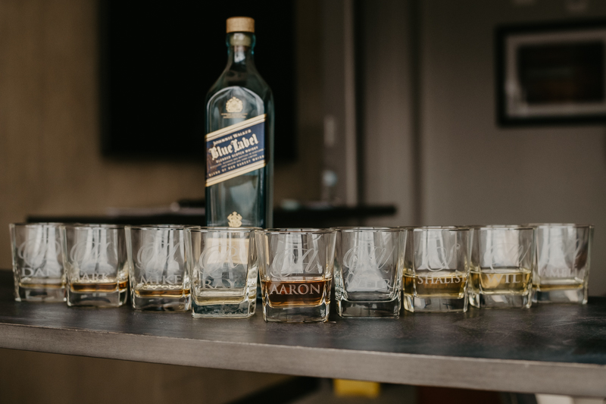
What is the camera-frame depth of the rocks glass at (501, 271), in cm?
70.8
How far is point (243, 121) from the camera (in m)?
0.78
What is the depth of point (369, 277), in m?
0.66
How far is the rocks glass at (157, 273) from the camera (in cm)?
69.8
